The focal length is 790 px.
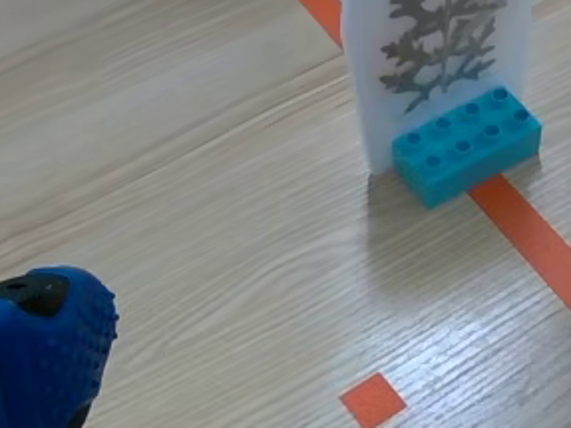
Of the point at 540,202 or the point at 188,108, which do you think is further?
the point at 188,108

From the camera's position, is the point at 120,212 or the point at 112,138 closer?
the point at 120,212

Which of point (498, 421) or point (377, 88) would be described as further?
point (377, 88)

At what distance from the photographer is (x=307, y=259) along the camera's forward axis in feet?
1.194

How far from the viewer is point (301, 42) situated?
458 millimetres

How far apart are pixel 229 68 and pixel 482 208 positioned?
0.174 meters

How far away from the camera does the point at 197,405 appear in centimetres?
33.0

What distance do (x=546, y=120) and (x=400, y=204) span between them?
0.289 feet

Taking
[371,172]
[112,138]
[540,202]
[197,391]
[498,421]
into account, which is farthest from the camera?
[112,138]

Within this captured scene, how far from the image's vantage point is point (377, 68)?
0.330 m

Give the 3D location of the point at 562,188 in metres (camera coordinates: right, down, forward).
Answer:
(0.130, -0.012, 0.360)

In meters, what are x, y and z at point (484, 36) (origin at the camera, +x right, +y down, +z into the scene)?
(0.089, -0.079, 0.346)

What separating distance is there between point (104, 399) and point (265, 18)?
9.74 inches

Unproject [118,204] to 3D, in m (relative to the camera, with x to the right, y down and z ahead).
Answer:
(-0.084, -0.004, 0.409)

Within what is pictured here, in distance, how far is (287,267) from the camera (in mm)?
363

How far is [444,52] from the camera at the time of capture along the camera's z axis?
0.342 m

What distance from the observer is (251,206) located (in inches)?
15.37

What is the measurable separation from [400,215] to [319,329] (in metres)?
0.070

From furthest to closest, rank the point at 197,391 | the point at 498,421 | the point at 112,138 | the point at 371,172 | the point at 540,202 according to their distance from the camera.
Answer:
the point at 112,138, the point at 371,172, the point at 540,202, the point at 197,391, the point at 498,421

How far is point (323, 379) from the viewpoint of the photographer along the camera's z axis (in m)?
0.324

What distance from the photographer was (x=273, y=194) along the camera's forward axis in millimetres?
392

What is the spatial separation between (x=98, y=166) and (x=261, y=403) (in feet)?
0.562

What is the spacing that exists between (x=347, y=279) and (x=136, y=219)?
11.5cm
